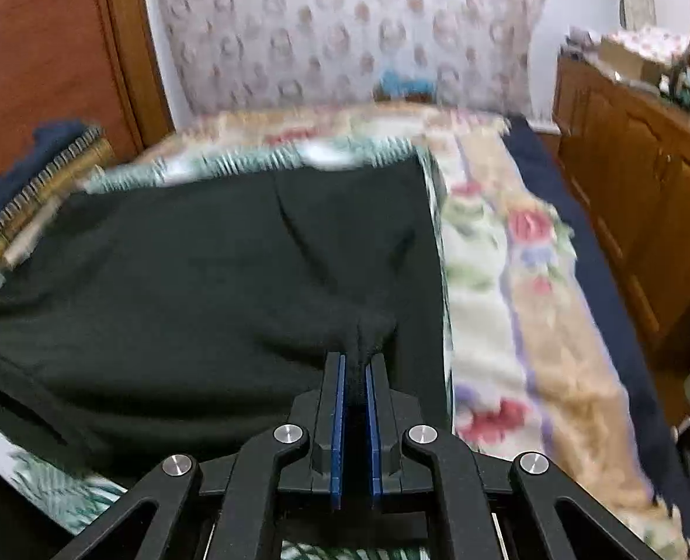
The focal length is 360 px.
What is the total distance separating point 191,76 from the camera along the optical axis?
1.960 meters

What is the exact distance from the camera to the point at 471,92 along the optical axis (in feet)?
5.793

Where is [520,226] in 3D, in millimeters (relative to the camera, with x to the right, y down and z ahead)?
(373, -113, 710)

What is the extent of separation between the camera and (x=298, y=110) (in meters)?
1.423

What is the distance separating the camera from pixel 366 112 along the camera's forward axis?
1.303 meters

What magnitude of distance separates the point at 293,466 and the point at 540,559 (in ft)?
0.184

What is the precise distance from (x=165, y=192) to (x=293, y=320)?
26.0 cm

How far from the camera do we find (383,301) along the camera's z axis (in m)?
0.229

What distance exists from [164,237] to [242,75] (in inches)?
82.22

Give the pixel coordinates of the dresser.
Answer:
(677, 201)

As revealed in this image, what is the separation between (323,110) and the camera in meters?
1.383

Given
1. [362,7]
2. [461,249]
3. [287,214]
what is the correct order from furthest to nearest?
[362,7]
[461,249]
[287,214]

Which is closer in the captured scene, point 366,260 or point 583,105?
point 366,260

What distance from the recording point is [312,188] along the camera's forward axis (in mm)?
323

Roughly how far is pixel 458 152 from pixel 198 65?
1.850m

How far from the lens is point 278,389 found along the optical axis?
0.176 metres

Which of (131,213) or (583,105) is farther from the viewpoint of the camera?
(583,105)

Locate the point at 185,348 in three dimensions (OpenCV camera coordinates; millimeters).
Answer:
(-97, 42, 205)

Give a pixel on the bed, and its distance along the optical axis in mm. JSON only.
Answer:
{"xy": [520, 317], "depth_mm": 544}
